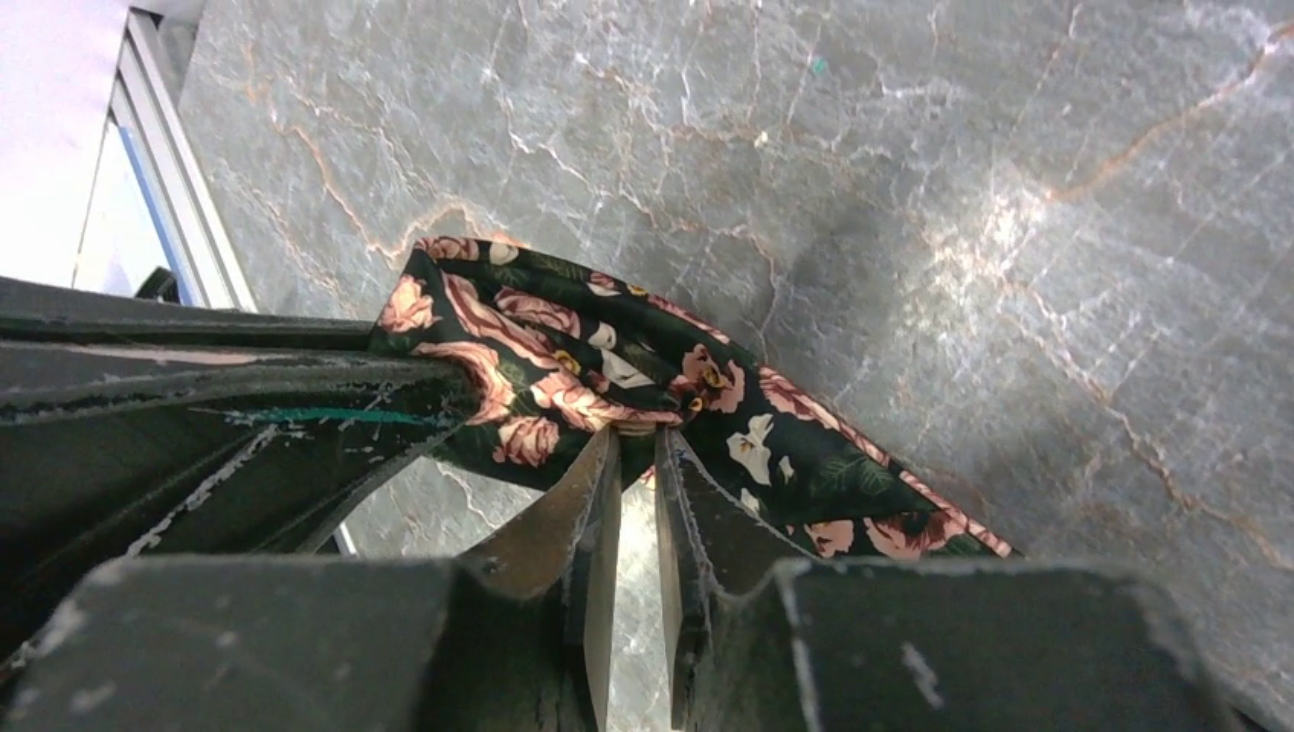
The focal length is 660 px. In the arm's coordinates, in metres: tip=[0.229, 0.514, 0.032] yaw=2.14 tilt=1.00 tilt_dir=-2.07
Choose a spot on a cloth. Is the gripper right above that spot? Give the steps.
Cloth: pixel (586, 357)
Going straight down, the gripper lands at: (636, 442)
Gap right in the image ≈ -0.003 m
Gap up in the image ≈ 0.020 m
Image right, in the arm's axes = (cos(yaw), sin(yaw)) = (cos(2.14), sin(2.14)) = (-0.539, 0.842)
Image up, in the arm's axes = (-sin(yaw), cos(yaw)) = (-0.842, -0.539)
Move = gap right × image right + gap up × image up = -0.003 × (-0.539, 0.842) + 0.020 × (-0.842, -0.539) = (-0.015, -0.013) m
Goal = tip + move = (0.229, 0.514) + (-0.015, -0.013) = (0.214, 0.501) m
Distance to move = √((-0.015)² + (-0.013)²) = 0.01985 m
Lined up (within 0.02 m)? 0.01985 < 0.02, so yes
